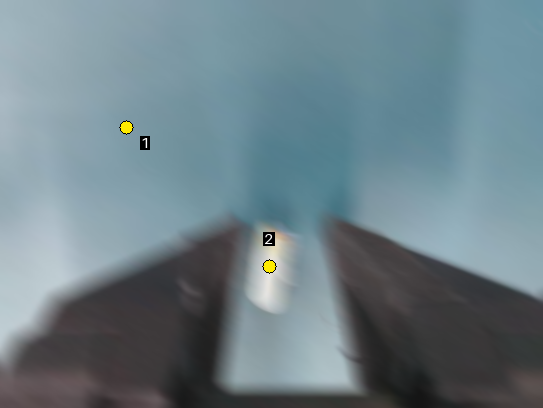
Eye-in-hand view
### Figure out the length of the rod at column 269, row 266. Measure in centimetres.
about 2.6 cm

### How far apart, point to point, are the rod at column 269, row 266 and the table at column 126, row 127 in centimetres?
about 5.8 cm

